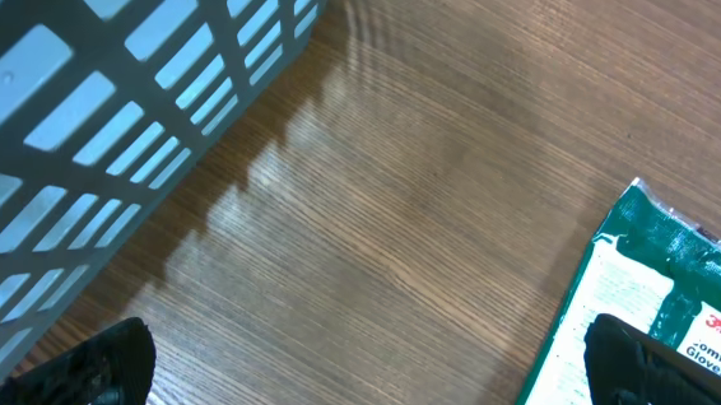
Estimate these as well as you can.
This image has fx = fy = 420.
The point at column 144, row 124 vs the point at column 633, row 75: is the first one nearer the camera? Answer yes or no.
Yes.
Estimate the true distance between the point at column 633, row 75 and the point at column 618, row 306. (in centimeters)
~16.5 cm
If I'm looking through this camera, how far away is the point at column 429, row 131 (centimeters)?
27.3 cm from the camera.
